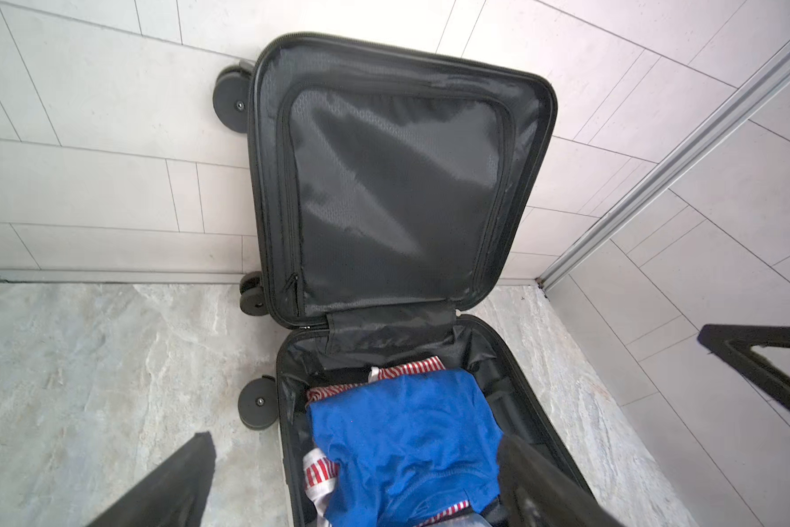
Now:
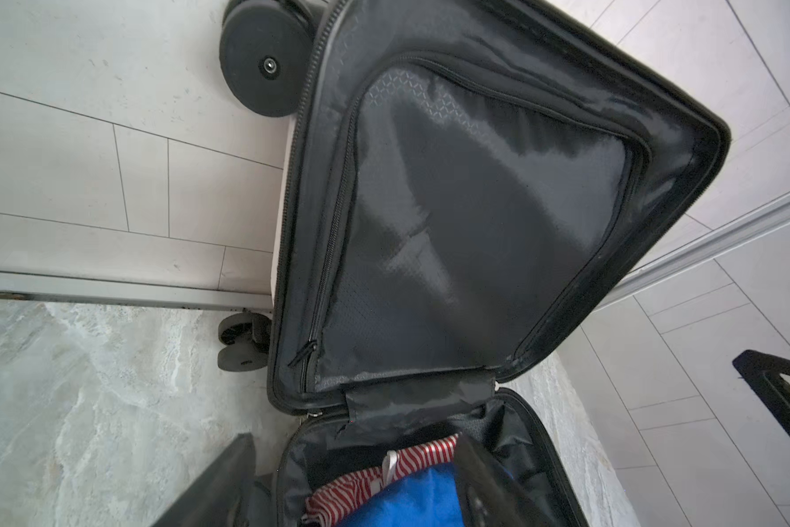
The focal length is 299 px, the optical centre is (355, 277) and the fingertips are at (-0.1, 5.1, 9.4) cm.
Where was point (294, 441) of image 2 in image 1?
[289, 344]
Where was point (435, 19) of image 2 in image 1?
[312, 62]
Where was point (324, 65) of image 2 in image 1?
[257, 95]
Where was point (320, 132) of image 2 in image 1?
[265, 132]
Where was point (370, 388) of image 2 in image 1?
[347, 312]
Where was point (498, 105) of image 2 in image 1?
[376, 97]
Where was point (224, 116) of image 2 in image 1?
[224, 142]
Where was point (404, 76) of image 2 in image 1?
[310, 94]
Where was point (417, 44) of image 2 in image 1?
[308, 76]
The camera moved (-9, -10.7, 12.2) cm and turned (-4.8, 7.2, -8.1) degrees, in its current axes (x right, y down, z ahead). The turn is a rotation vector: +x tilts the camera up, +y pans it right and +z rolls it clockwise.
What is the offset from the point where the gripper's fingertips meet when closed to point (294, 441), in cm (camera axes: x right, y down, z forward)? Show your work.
Same point in image 1: (289, 344)
Lens distortion: small
Without the rotation = (289, 344) rotated by (4.8, -7.2, 8.1) degrees = (242, 307)
Disparity in y = 307 − 441 = -134 px
Pixels from centre = 307 − 277 = 30 px
Depth = (focal length × move down − pixels from centre × move ahead) ÷ disparity = (299 × (-10.7) − 30 × 12.2) ÷ (-134) = (-3199.3 − 366) ÷ (-134) = -3565.3 ÷ (-134) = 26.6 cm
Right of the camera ≈ -5.4 cm
Down from the camera ≈ 13.6 cm
Offset = (right, down, depth) − fingertips = (-5.4, 13.6, 26.6) − (-0.1, 5.1, 9.4) = (-5.3, 8.5, 17.2) cm
Between the fingers? no
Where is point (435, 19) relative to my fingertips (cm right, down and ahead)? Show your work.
Same point in image 1: (312, 62)
Lens distortion: small
Without the rotation = (312, 62) rotated by (4.8, -7.2, 8.1) degrees = (304, 9)
Disparity in x = 304 − 435 = -131 px
Pixels from centre = 304 − 355 = -51 px
Depth = (focal length × move right − pixels from centre × move ahead) ÷ disparity = (299 × (-9) − (-51) × 12.2) ÷ (-131) = (-2691 − (-622.2)) ÷ (-131) = -2068.8 ÷ (-131) = 15.8 cm
Right of the camera ≈ 4.2 cm
Down from the camera ≈ -12.8 cm
Offset = (right, down, depth) − fingertips = (4.2, -12.8, 15.8) − (-0.1, 5.1, 9.4) = (4.3, -17.9, 6.4) cm
Between the fingers? no
